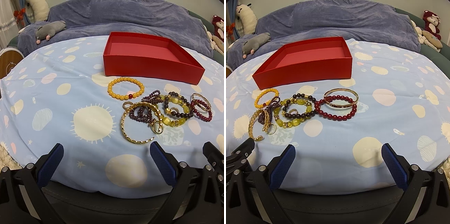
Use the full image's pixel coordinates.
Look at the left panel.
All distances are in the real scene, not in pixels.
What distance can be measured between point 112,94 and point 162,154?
12.7 centimetres

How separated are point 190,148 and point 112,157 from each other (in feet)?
0.389

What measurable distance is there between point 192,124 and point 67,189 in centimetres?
21.3

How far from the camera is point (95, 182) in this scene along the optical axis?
10.4cm

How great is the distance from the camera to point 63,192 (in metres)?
0.097

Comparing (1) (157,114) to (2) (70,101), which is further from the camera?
(2) (70,101)

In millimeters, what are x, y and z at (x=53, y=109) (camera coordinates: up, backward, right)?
(5, -169, -105)

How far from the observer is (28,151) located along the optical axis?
12.1 cm

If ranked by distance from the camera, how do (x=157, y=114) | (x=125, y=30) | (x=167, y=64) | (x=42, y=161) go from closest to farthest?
(x=42, y=161), (x=157, y=114), (x=167, y=64), (x=125, y=30)

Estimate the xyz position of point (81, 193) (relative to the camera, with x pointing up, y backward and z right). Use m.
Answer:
(-0.101, -0.098, -0.036)

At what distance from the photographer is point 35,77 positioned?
0.789ft

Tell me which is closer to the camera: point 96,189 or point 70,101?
point 96,189

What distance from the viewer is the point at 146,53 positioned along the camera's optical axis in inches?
11.43

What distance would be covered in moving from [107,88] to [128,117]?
70 mm

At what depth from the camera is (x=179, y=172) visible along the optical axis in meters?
0.058

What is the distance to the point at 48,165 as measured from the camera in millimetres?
72

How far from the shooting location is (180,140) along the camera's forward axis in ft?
0.427
